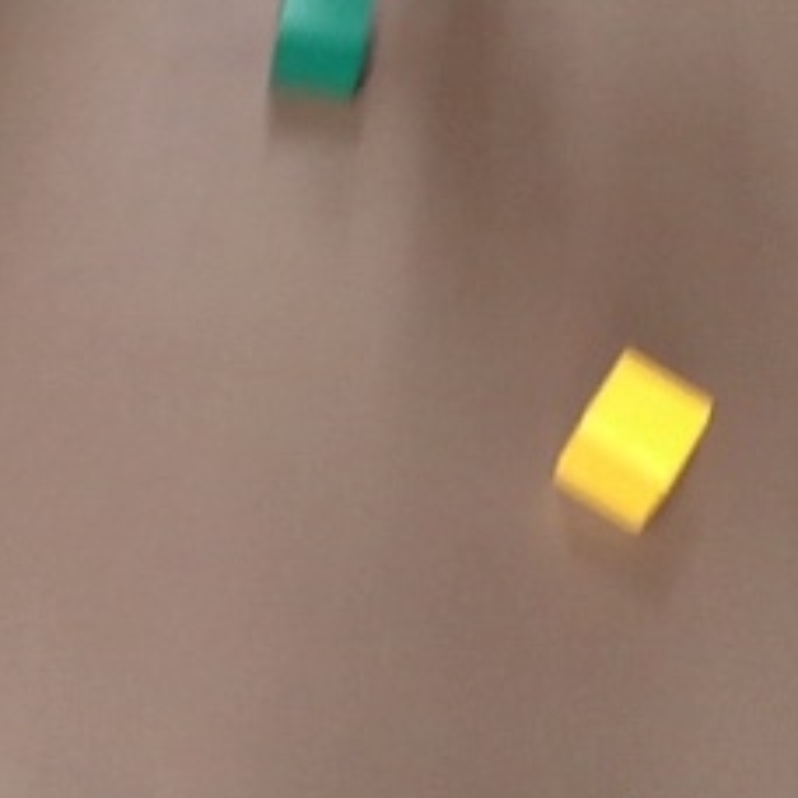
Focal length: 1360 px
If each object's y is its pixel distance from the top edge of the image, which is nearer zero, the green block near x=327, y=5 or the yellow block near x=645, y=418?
the green block

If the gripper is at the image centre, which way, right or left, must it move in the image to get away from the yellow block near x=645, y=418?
left

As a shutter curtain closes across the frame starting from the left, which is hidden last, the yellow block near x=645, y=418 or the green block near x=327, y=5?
the yellow block

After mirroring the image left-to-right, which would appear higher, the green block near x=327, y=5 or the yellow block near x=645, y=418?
the green block

